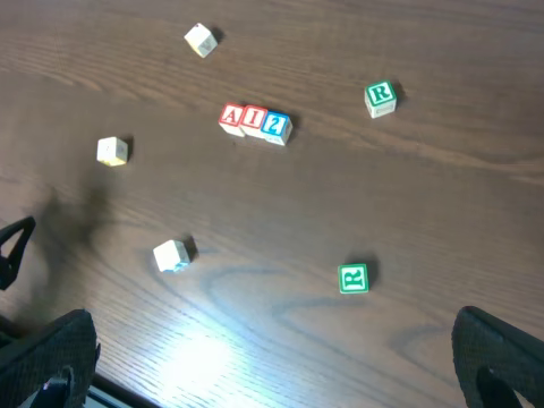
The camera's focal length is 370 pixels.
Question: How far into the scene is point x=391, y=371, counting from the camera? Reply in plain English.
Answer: Point x=391, y=371 lies at roughly 39.5 cm from the camera.

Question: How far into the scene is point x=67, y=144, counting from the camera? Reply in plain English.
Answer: Point x=67, y=144 lies at roughly 58.1 cm from the camera.

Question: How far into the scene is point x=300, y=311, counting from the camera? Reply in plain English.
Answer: Point x=300, y=311 lies at roughly 43.3 cm from the camera.

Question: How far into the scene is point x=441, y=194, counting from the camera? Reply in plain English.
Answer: Point x=441, y=194 lies at roughly 42.6 cm from the camera.

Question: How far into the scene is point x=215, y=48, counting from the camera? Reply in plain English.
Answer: Point x=215, y=48 lies at roughly 55.4 cm from the camera.

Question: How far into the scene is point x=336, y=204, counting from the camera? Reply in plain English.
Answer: Point x=336, y=204 lies at roughly 45.3 cm from the camera.

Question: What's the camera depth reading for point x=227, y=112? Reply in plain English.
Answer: In camera coordinates, point x=227, y=112 has a depth of 48.6 cm.

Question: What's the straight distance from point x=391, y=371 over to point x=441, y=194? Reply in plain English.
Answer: The actual distance between point x=391, y=371 and point x=441, y=194 is close to 20.5 cm.

